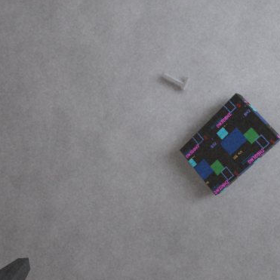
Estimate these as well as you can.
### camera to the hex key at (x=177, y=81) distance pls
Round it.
40 centimeters.

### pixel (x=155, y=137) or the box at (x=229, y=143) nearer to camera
The box at (x=229, y=143).

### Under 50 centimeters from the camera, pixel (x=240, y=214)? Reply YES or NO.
YES.

